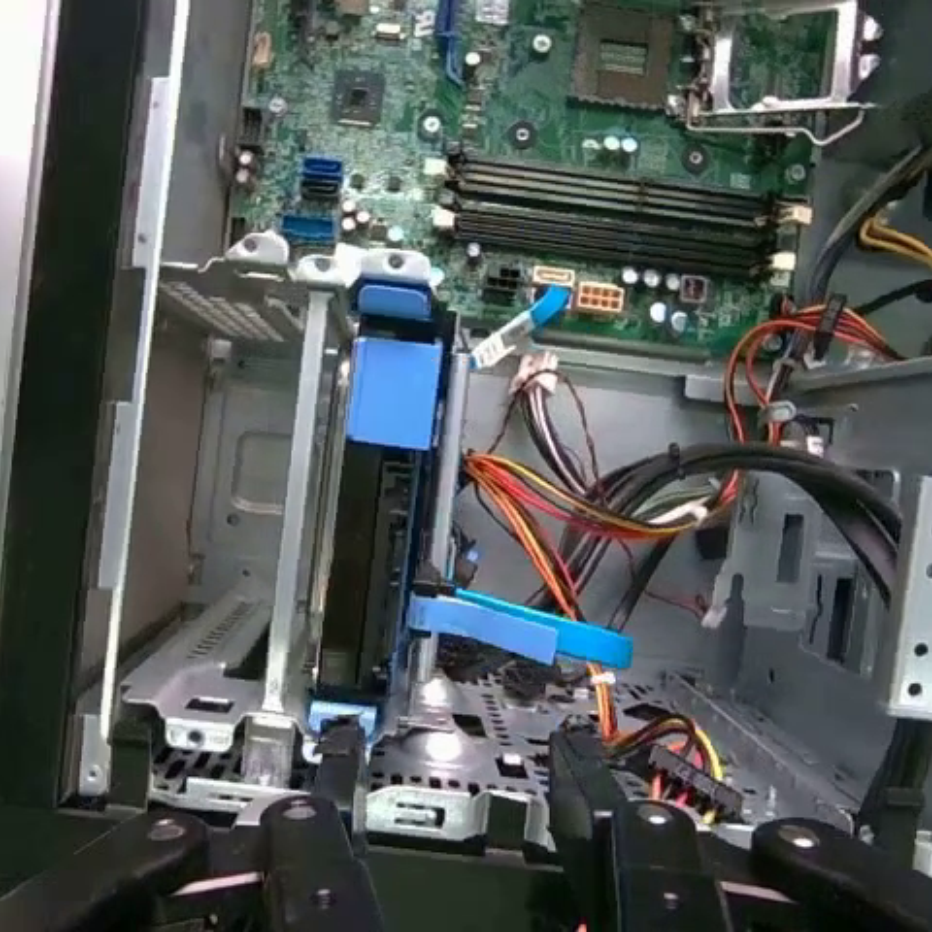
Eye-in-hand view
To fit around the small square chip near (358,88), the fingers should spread 2.2 cm.
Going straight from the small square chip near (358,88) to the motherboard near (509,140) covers 6.9 cm.
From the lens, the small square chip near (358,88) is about 33.0 cm away.
